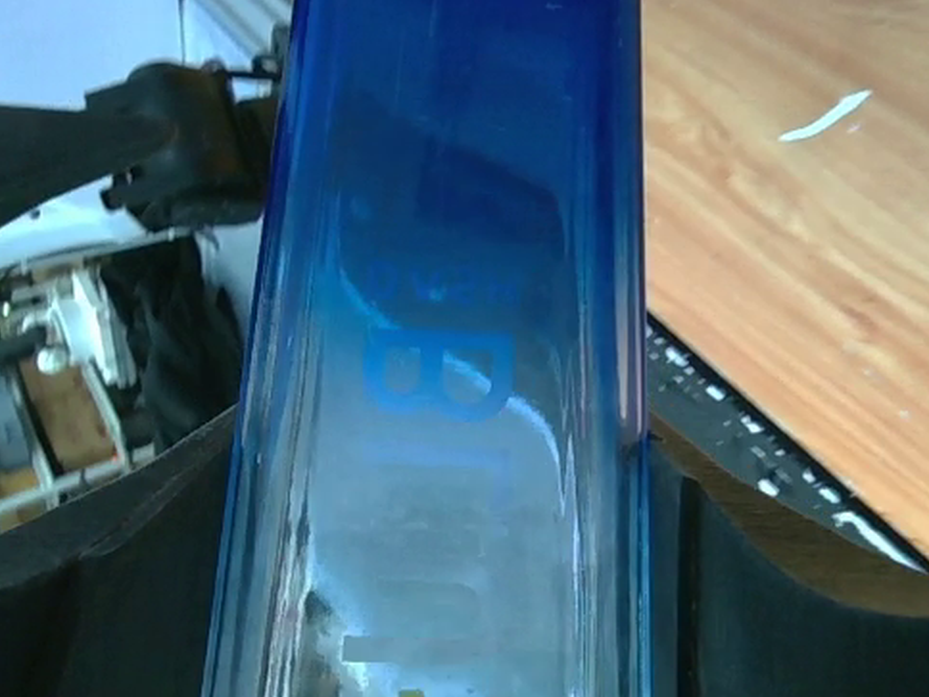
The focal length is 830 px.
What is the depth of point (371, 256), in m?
0.123
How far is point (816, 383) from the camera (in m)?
0.294
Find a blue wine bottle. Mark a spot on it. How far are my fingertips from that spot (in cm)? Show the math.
Where the fingertips would meet: pixel (444, 419), depth ≈ 14.9 cm
Blue wine bottle: pixel (432, 640), depth ≈ 10.8 cm
Ahead = object depth − fingertip depth = 10.8 − 14.9 = -4.1 cm
Right of the fingertips ≈ 0.0 cm
Down from the fingertips ≈ 2.4 cm
Straight-line distance = √(ahead² + right² + down²) = √((-4.1)² + 0.0² + 2.4²) = 4.8 cm
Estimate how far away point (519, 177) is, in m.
0.127
